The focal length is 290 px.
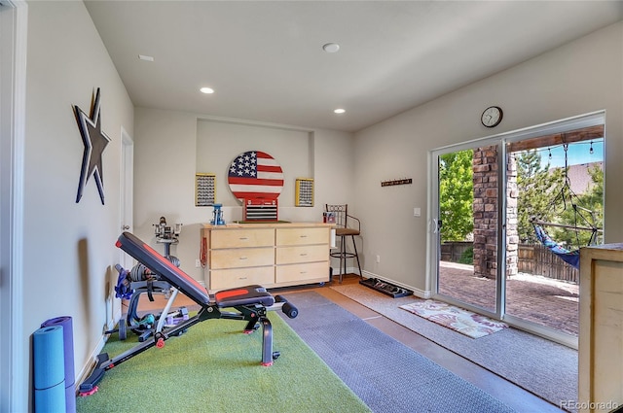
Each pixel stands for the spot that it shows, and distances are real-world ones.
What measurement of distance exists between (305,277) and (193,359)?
88.7 inches

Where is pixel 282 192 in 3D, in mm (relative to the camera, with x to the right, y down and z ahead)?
(-477, -226, 4891)

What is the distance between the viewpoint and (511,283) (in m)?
3.01

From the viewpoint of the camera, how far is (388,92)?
3484 mm

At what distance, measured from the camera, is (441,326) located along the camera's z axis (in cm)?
292

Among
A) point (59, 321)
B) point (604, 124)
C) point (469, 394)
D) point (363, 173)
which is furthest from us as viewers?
point (363, 173)

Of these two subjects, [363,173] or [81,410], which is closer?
[81,410]

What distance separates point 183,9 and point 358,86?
1.90 meters

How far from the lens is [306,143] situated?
16.8ft

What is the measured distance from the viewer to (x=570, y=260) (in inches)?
99.3

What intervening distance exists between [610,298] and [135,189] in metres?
4.49

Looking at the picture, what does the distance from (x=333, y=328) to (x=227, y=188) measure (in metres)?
2.69

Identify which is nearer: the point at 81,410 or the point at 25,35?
the point at 25,35

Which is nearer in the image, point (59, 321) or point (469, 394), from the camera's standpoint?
point (59, 321)

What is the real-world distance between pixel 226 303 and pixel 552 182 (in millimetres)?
3085

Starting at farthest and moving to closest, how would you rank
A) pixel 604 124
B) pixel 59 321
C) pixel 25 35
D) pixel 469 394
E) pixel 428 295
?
pixel 428 295
pixel 604 124
pixel 469 394
pixel 59 321
pixel 25 35

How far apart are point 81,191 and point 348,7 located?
7.01ft

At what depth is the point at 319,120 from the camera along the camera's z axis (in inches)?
181

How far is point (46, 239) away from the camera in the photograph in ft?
4.86

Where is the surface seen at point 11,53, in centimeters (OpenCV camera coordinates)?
(-120, -61, 118)

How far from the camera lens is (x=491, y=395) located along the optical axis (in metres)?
1.85

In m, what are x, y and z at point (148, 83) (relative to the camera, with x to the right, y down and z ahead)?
(-1.77, -1.34, 3.20)

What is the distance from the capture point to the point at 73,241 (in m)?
1.84
